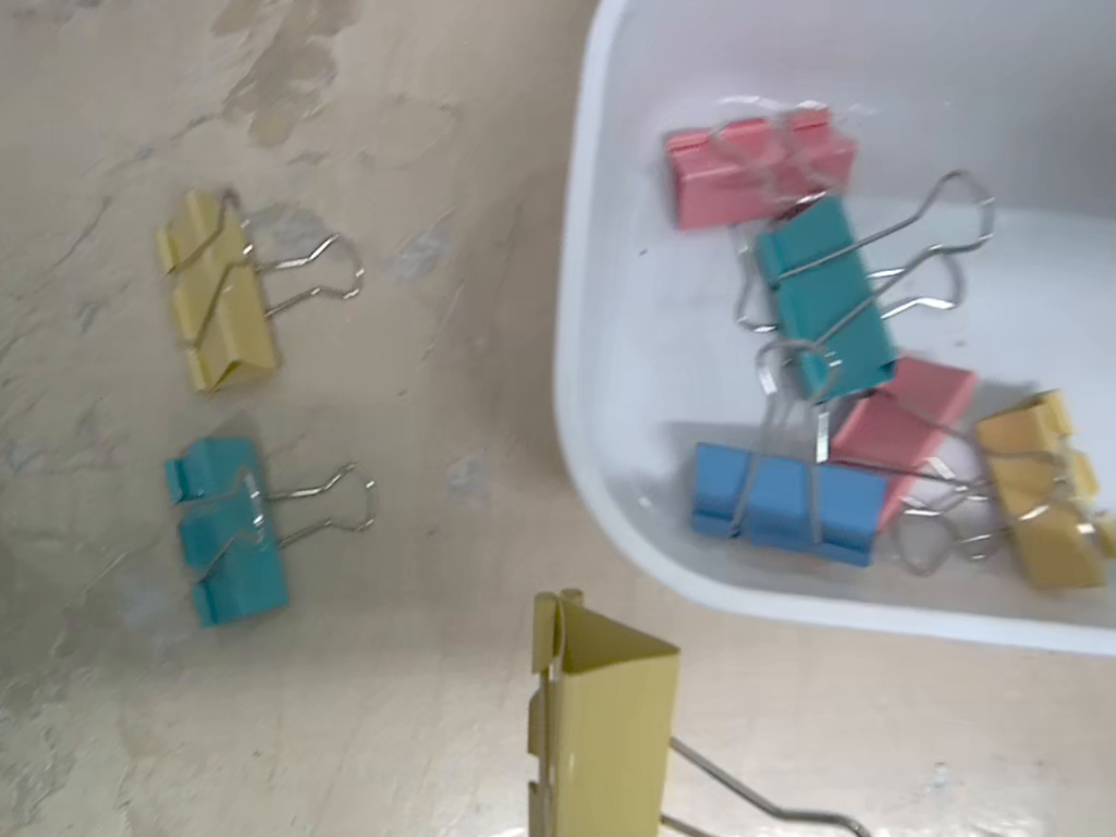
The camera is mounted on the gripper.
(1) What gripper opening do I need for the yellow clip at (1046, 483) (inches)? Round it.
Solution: 1 in.
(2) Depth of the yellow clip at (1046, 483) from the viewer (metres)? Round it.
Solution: 0.21 m.
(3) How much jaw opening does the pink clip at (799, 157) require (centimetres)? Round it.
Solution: 3 cm.
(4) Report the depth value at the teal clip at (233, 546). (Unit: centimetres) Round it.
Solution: 21 cm.
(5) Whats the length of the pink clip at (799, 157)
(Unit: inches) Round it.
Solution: 2 in.
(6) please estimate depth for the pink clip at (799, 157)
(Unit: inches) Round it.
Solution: 8 in.
